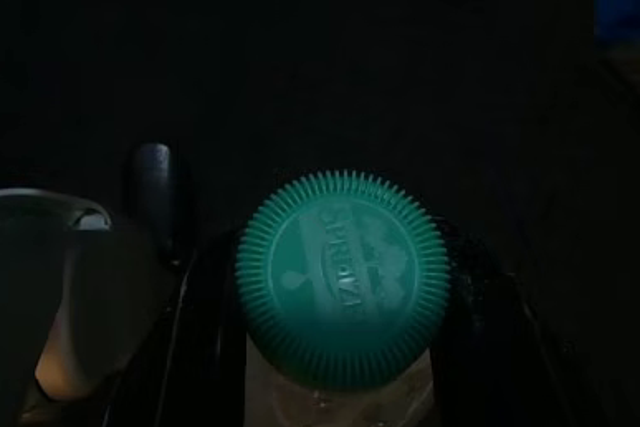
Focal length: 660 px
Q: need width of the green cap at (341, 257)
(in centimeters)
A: Best guess: 2.6 cm.
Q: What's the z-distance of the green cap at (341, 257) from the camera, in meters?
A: Estimated at 0.081 m.
